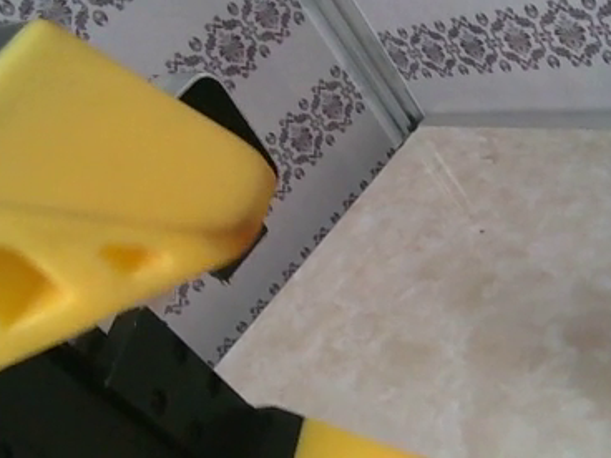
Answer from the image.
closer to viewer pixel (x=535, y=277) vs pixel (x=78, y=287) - Pixel (x=78, y=287).
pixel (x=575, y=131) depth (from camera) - 23 inches.
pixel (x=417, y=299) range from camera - 22 inches.
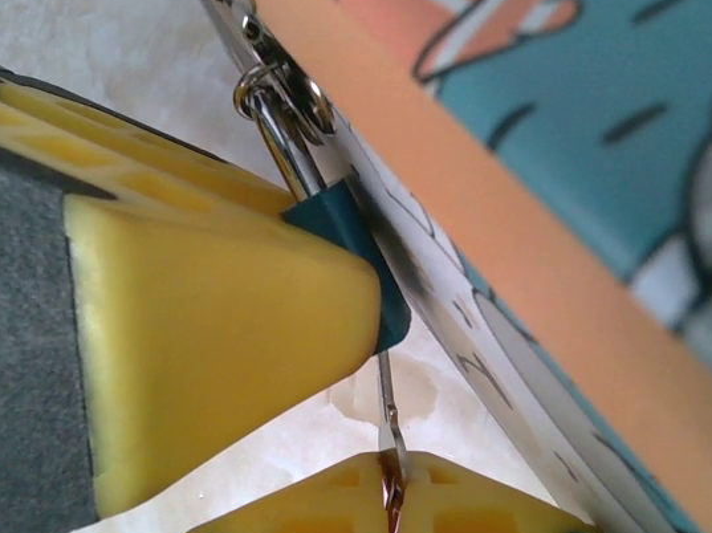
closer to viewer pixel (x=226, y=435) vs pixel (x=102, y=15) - Pixel (x=226, y=435).
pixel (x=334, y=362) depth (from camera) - 3 inches.
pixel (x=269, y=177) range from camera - 8 inches.
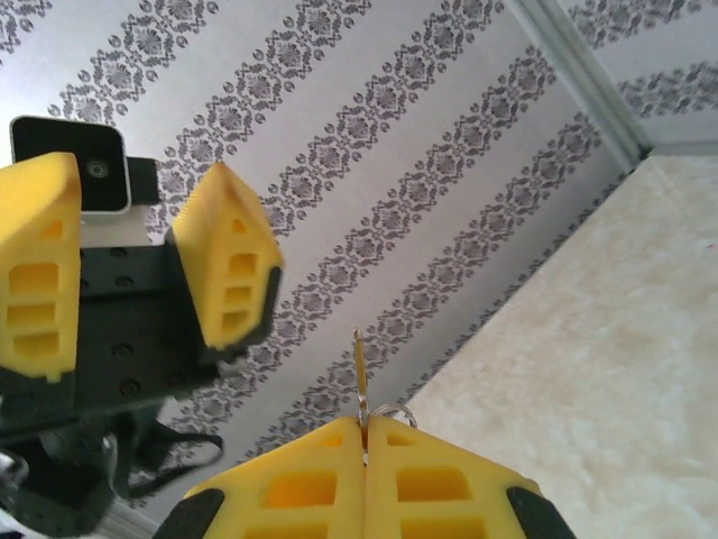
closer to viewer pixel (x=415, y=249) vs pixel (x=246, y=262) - Pixel (x=246, y=262).
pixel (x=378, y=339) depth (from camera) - 29 inches.
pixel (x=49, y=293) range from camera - 5 inches.
